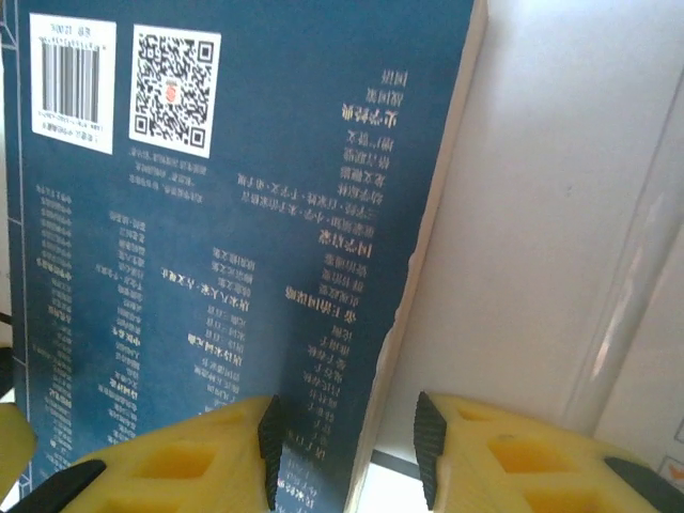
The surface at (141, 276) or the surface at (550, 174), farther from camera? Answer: The surface at (141, 276)
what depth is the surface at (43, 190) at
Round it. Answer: 0.12 m
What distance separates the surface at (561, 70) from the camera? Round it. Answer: 0.07 m
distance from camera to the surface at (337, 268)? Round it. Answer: 0.08 m
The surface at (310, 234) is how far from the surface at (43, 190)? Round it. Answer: 0.08 m
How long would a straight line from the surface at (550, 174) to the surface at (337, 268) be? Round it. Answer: 0.04 m
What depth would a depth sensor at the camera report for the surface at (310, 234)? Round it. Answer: 0.08 m
